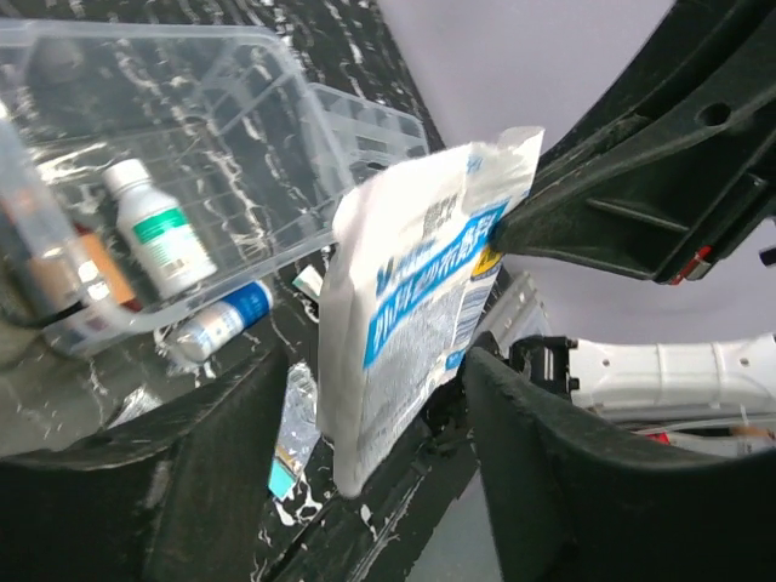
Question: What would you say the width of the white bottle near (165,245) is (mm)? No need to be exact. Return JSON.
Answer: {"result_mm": 43}

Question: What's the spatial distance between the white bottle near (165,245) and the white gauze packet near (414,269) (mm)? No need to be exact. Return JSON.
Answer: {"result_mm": 254}

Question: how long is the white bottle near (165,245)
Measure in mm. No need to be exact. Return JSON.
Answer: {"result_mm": 99}

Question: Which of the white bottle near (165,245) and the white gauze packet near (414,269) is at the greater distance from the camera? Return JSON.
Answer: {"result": "white bottle"}

